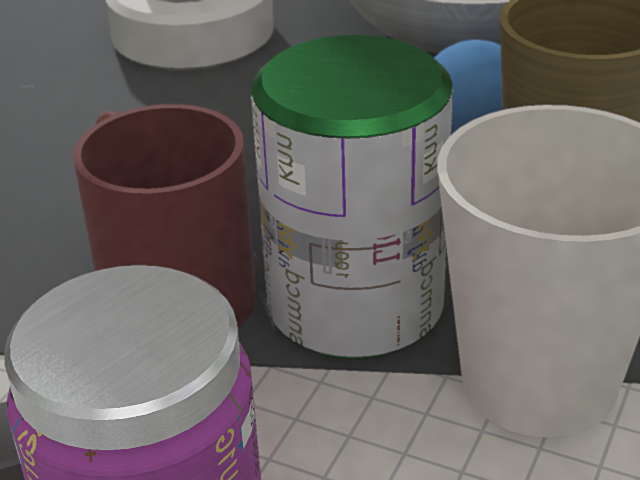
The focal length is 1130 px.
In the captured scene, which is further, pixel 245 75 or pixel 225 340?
pixel 245 75

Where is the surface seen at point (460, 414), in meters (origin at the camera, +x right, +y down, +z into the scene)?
(0.053, 0.066, 0.426)

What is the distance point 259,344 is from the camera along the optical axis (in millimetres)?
460

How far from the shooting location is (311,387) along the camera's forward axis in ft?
1.446

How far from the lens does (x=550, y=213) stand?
0.430 m

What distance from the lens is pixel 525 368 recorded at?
39.0 cm

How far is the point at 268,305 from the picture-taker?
46.8 centimetres

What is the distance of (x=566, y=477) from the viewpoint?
400mm

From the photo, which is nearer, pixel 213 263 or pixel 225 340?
pixel 225 340

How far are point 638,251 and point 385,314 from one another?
0.370 feet

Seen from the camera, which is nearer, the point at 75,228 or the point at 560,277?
the point at 560,277

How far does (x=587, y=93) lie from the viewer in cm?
42.2

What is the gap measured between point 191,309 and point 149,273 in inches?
0.88

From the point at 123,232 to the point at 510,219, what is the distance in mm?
147

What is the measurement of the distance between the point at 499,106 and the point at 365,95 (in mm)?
152

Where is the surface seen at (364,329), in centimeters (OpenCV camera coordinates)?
(1.7, 3.5, 43.6)

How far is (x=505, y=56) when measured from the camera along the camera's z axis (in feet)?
1.443

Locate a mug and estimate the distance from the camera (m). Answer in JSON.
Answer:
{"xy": [173, 216], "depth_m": 0.420}

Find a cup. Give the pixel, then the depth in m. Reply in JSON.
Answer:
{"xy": [540, 288], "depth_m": 0.361}
